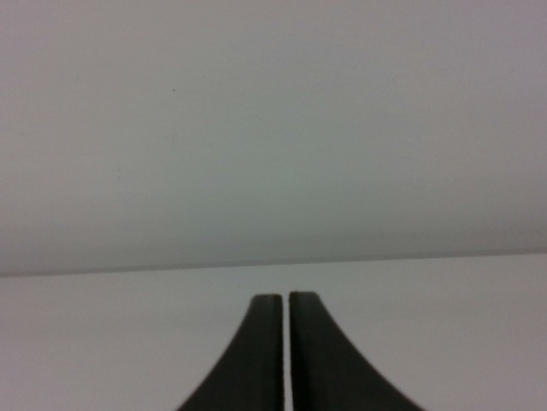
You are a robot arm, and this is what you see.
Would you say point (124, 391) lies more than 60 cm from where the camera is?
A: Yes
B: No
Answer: B
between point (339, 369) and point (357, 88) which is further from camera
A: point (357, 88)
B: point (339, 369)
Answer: A
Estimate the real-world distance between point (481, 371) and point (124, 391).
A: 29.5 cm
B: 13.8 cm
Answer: A
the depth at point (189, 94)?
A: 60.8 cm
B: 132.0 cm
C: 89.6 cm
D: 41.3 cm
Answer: A
